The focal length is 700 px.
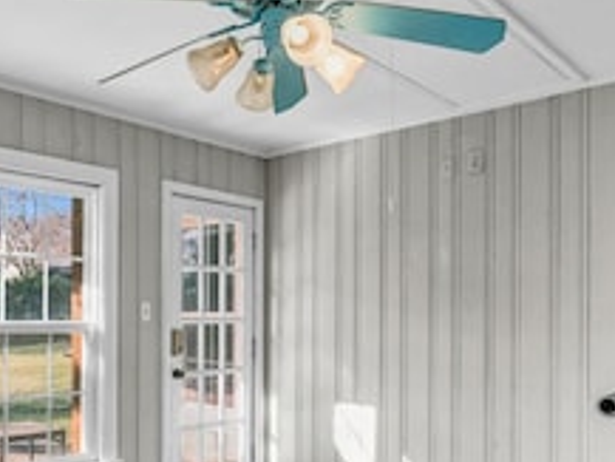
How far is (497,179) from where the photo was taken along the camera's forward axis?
397 centimetres

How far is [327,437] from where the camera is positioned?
4.41 meters

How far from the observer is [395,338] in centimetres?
422

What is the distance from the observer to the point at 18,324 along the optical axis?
3292 millimetres

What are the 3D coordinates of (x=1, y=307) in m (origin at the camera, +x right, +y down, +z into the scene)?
(-1.52, 0.38, 3.25)

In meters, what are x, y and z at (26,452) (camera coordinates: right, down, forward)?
(-1.43, 1.12, 3.27)

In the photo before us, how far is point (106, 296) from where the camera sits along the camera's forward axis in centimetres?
365

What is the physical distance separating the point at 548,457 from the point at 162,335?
2100 mm

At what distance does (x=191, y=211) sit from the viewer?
435 centimetres

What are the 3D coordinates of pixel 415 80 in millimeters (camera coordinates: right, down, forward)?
(462, -686, 3597)

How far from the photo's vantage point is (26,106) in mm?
3387

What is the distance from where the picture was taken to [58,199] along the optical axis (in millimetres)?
3573

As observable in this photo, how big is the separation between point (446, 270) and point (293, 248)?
3.50 feet

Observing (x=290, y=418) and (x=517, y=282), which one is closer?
(x=517, y=282)

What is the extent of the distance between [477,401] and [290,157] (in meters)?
1.94

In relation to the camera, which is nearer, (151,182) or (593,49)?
(593,49)

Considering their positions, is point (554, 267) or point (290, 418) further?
point (290, 418)

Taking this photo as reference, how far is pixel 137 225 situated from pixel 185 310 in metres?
0.68

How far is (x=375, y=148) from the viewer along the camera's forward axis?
4423mm

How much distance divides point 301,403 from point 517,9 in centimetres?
267

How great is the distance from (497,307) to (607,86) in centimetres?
115
